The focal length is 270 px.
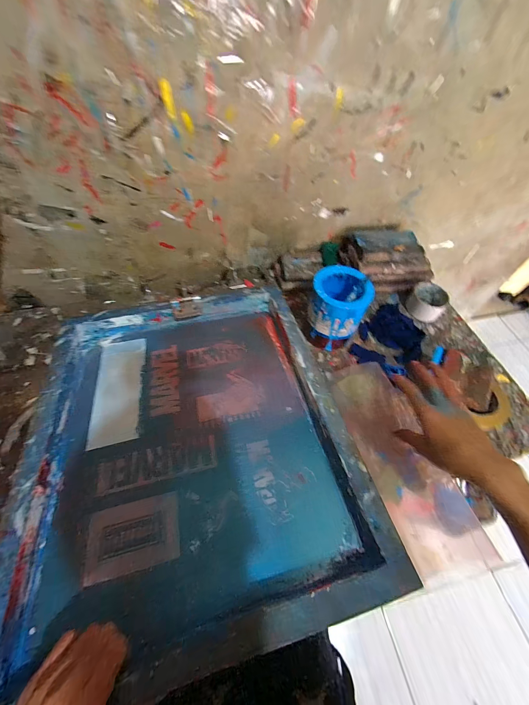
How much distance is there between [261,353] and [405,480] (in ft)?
1.089

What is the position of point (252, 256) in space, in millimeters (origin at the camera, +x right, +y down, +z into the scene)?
(-31, -245, 698)

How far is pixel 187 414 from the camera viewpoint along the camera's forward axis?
465 millimetres

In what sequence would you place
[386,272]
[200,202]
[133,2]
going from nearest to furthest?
1. [133,2]
2. [200,202]
3. [386,272]

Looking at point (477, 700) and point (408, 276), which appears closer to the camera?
point (408, 276)

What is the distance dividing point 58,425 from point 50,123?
46.5 cm

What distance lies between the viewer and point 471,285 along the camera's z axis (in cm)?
101.6

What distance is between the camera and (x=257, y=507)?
1.244 feet

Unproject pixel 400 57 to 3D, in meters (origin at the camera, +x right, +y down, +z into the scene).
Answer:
(0.220, -0.477, 0.445)

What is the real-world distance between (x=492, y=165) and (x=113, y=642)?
3.409 feet

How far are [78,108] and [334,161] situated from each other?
1.466 feet

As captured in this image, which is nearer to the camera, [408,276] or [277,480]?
[277,480]

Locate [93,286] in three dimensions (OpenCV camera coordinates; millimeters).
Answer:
(-414, -161, 668)

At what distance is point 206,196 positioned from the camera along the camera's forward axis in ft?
1.820

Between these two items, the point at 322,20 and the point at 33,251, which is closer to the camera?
the point at 322,20

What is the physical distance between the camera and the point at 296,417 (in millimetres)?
464

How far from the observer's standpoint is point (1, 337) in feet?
1.911

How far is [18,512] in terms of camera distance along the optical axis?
335 mm

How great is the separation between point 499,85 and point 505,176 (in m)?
0.233

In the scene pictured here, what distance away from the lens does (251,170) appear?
1.748ft

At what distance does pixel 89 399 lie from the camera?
48.9 centimetres

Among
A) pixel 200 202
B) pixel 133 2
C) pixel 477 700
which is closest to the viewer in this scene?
pixel 133 2

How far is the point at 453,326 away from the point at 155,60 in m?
0.749
